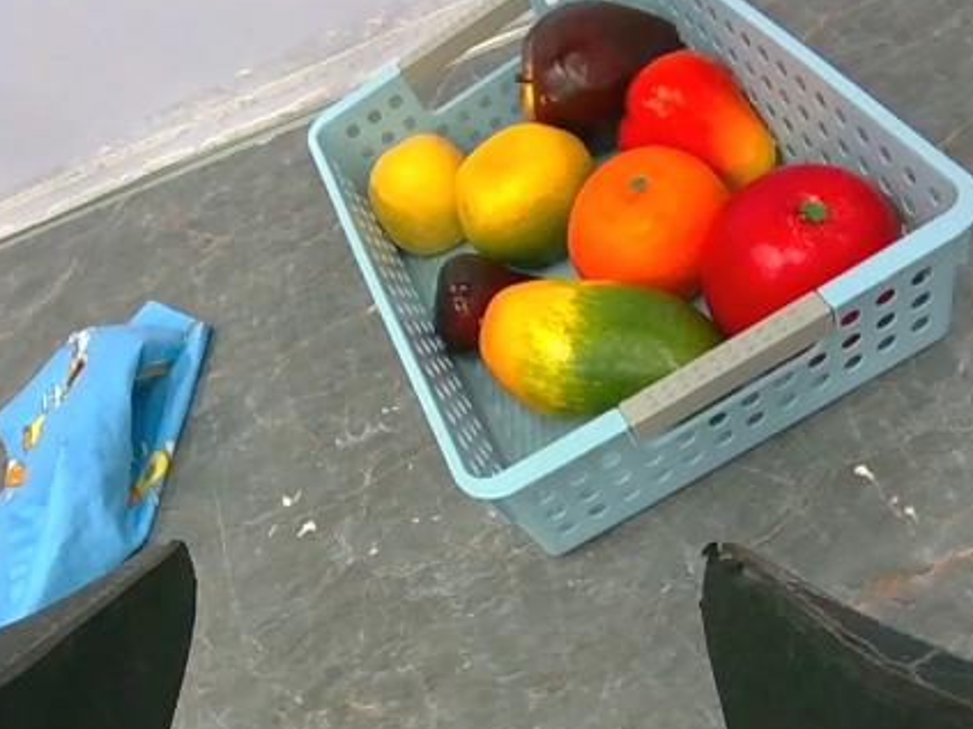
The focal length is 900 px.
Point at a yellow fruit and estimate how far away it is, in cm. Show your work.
Position in the image: (518, 180)
Opposite edges: (497, 259), (540, 125)
Span in the image = √((540 - 497)² + (259 - 125)²) = 141 px
Real span ≈ 7.0 cm
Depth = focal length · real span / span in the image = 900 · 7.0 / 141 = 44.7 cm
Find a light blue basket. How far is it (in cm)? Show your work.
Position in the image: (564, 479)
Opposite edges: (396, 350), (855, 86)
Span in the image = √((855 - 396)² + (350 - 86)²) = 530 px
Real span ≈ 20.9 cm
Depth = focal length · real span / span in the image = 900 · 20.9 / 530 = 35.5 cm
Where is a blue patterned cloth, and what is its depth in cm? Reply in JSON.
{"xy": [90, 433], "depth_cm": 50.3}
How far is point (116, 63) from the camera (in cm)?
68.7
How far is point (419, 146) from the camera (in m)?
0.496
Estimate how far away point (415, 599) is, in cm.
42.0
